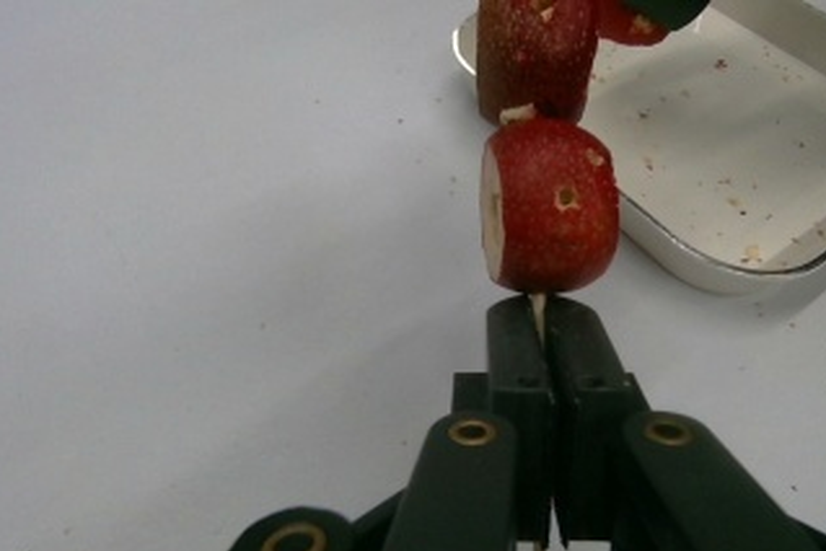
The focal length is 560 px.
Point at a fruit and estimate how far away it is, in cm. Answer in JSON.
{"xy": [550, 195], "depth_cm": 8.6}
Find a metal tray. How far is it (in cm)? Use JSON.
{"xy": [785, 135], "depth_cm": 20.9}
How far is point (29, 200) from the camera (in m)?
0.171
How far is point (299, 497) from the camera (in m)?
0.127
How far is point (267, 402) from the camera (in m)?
0.140
